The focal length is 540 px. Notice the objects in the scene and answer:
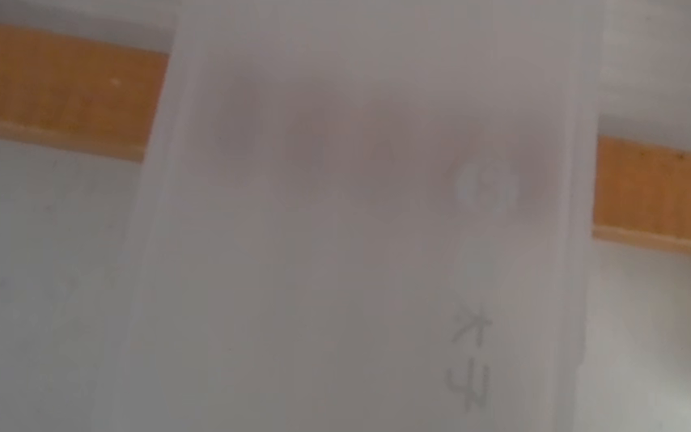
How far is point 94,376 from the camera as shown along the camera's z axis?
0.410ft

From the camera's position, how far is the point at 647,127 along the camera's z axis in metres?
0.118

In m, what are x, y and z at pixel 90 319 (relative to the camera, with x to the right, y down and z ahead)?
(-0.054, 0.022, 0.127)

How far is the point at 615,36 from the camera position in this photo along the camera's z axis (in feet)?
0.401

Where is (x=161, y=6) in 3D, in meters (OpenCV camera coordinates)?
(-0.040, -0.044, 0.131)

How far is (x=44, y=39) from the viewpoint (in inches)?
4.61

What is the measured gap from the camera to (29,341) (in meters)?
0.127

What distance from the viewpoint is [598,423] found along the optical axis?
11.8 centimetres

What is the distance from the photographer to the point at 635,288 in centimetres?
12.3

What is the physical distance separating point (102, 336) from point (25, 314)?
0.056ft

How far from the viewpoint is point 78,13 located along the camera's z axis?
132mm

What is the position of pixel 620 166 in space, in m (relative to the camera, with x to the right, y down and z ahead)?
(0.058, -0.010, 0.107)

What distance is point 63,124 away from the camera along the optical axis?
11.1cm
